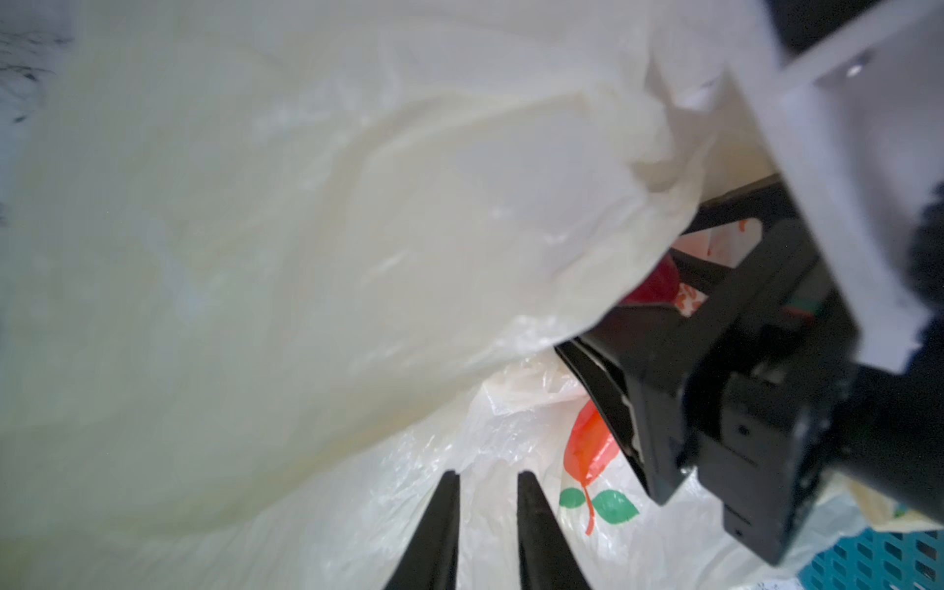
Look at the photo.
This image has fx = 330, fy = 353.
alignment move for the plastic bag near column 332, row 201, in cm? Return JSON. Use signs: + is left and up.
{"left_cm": 7.4, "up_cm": 5.5}
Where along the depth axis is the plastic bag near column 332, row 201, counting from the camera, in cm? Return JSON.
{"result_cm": 16.3}
